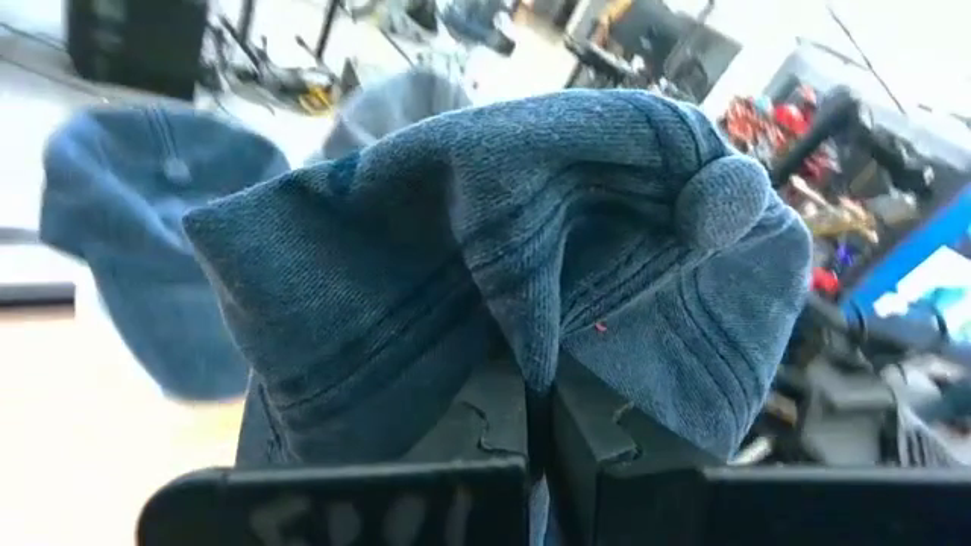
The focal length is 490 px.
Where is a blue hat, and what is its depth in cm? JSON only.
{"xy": [140, 161], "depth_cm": 41.5}
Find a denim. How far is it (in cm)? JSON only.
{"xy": [557, 217], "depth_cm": 9.6}
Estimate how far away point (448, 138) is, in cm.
9.1
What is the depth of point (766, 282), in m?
0.125
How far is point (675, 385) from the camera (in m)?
0.118
